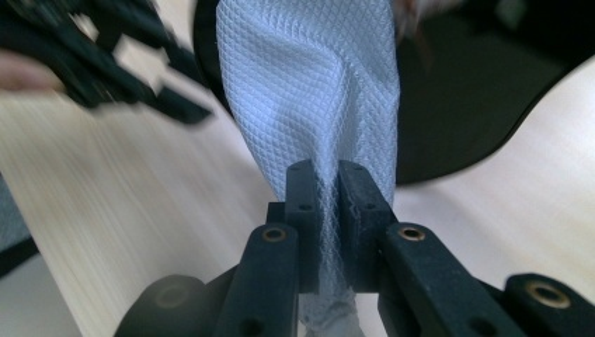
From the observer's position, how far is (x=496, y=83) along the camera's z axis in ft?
0.505

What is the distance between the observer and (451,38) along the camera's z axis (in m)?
0.138

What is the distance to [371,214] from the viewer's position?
0.073 meters

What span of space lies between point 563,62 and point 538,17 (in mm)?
29

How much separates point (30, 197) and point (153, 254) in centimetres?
12.7

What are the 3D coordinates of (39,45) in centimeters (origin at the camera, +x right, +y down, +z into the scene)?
(-12.4, -5.9, 14.7)

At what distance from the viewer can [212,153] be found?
27.3cm

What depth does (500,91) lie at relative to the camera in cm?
15.8

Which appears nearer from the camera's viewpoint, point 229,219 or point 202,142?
point 229,219

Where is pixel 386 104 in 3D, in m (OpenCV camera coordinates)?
(0.033, -0.024, 0.114)

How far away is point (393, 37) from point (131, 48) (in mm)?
308

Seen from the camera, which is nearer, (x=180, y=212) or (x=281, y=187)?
(x=281, y=187)

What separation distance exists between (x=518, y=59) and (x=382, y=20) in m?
0.083

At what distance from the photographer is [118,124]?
28.7 cm

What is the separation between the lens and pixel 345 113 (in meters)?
0.106

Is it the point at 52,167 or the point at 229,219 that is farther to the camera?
the point at 52,167

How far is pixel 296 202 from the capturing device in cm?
7.8

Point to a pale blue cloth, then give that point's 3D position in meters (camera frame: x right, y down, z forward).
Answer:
(309, 84), at (0.004, -0.029, 0.107)
